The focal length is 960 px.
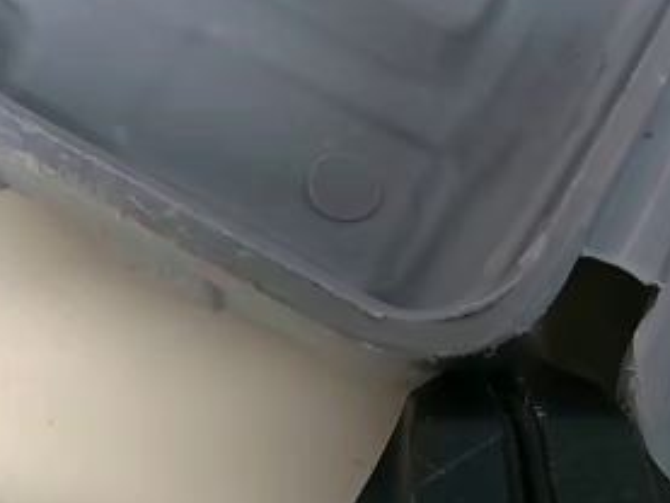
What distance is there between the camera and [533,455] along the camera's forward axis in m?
0.073

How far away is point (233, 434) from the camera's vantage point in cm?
9.8

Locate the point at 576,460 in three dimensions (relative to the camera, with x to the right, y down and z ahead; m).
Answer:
(0.019, 0.016, 0.071)

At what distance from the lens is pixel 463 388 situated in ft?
0.267

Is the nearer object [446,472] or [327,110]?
[446,472]

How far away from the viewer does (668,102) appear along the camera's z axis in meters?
0.089

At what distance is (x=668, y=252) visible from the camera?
0.082m

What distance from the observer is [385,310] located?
80 millimetres

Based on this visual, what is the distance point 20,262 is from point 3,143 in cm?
1.9

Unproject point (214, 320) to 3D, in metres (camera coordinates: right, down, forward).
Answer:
(-0.012, 0.007, 0.099)

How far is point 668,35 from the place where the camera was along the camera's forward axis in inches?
3.66

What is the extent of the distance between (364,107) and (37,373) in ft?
0.145

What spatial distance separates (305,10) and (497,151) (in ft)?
0.088

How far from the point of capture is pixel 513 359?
85 millimetres

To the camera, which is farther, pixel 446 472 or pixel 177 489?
pixel 177 489

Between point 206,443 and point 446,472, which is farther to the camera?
point 206,443

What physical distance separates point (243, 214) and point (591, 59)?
42 millimetres

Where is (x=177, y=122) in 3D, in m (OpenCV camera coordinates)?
(-0.016, -0.013, 0.101)

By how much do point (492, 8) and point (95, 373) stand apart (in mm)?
59

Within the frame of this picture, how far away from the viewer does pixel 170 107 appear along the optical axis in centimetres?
10.2
